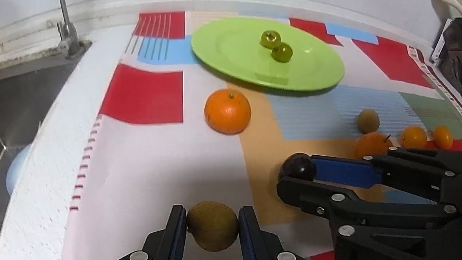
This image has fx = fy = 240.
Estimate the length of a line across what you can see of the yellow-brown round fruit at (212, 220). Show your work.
Real span: about 2.6 cm
Opposite edges: (212, 200), (212, 252)
Apparent span = 252 - 200 = 52 px
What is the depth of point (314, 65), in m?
0.301
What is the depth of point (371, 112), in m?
0.217
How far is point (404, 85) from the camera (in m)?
0.323
